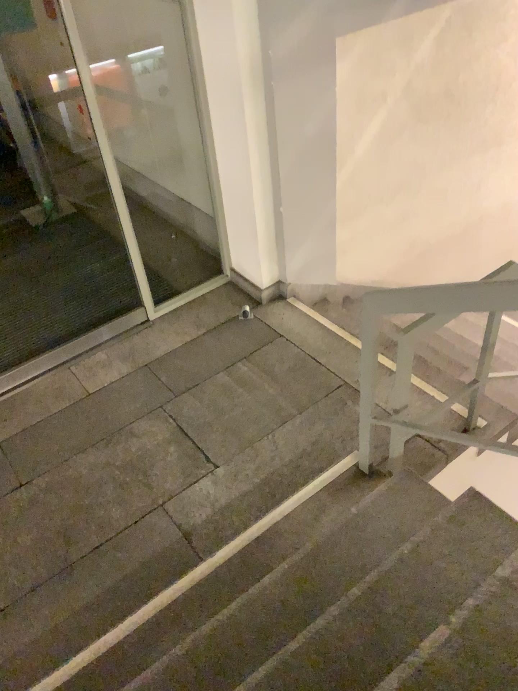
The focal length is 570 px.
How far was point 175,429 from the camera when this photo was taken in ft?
9.85

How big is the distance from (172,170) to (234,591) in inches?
120

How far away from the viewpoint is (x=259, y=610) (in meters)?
1.92

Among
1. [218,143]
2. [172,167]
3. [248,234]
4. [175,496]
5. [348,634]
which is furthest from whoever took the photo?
[172,167]

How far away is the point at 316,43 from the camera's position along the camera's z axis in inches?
118

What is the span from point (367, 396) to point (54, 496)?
5.14 feet

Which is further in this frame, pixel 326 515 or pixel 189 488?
pixel 189 488

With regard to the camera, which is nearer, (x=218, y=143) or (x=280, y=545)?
(x=280, y=545)

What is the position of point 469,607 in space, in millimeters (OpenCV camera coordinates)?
(570, 725, 1547)

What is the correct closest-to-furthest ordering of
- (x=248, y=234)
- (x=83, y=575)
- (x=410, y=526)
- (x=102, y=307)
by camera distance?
(x=410, y=526), (x=83, y=575), (x=248, y=234), (x=102, y=307)

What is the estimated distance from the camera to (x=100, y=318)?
3842 mm

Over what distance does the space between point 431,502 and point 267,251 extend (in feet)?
6.38

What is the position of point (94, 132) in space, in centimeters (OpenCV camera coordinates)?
(-83, -104, 291)

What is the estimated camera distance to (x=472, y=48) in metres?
3.93

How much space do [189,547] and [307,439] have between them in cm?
78

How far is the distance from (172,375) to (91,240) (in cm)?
190

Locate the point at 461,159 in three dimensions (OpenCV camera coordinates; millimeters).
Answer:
(1570, -1379, 4426)

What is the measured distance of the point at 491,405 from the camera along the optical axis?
2605 millimetres

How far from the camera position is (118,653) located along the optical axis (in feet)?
6.61

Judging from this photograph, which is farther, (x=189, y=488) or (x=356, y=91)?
(x=356, y=91)

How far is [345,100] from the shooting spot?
3400 mm

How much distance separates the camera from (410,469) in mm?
2439

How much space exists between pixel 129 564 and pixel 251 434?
2.77ft
